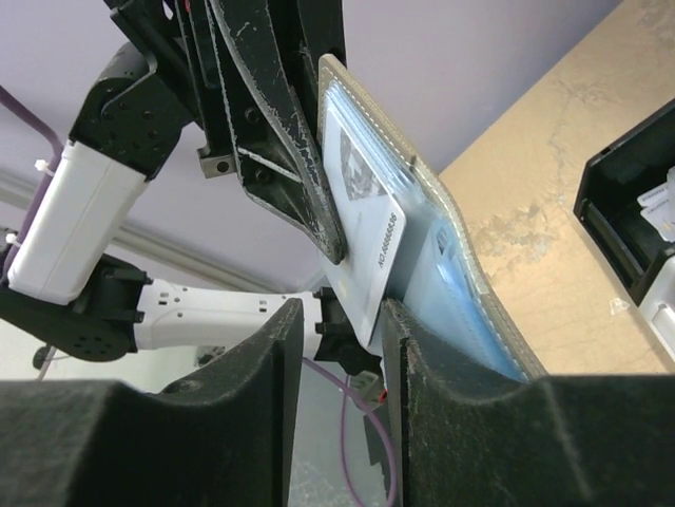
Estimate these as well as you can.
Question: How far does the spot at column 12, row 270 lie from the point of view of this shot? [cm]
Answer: 34.9 cm

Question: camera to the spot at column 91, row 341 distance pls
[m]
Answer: 0.406 m

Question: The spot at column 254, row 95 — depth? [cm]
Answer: 16.0 cm

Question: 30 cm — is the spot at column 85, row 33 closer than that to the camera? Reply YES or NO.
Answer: NO

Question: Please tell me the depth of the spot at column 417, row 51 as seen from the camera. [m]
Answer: 0.571 m

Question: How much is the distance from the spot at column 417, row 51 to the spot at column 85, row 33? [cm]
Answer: 42.4 cm

